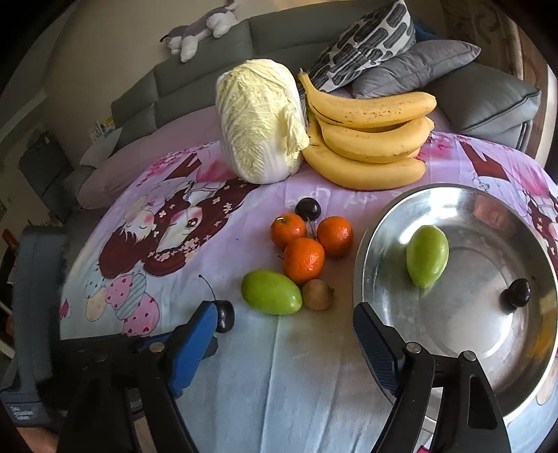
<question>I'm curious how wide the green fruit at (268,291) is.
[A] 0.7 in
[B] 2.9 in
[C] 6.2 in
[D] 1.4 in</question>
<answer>[D]</answer>
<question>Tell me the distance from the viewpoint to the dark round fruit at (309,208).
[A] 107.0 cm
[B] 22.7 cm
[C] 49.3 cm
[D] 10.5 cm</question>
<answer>[B]</answer>
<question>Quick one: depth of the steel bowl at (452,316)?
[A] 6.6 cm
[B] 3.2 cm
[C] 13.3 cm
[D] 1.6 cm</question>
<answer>[C]</answer>
